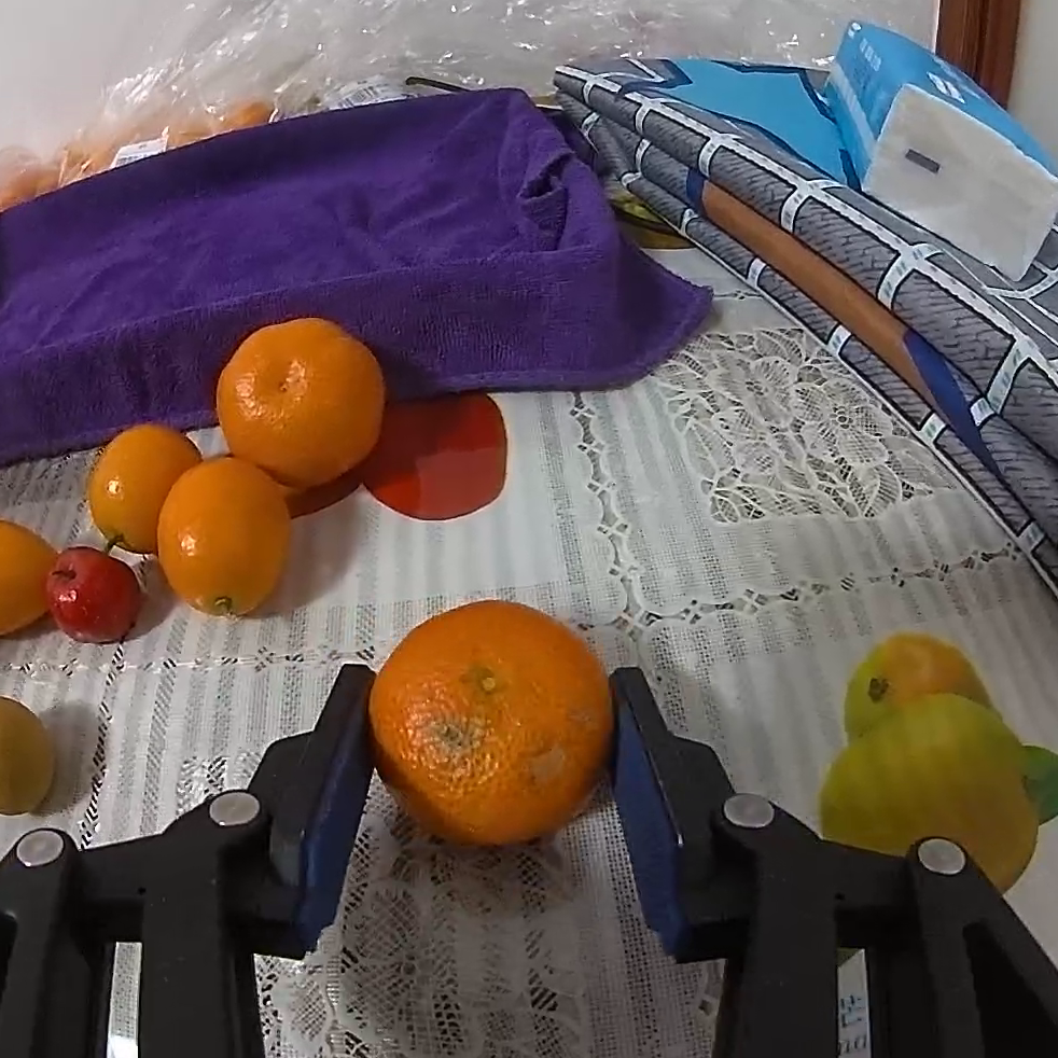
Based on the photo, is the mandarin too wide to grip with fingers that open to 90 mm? No.
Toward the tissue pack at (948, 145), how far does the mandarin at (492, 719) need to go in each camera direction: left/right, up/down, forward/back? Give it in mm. Right 176 mm / up 173 mm / forward 87 mm.
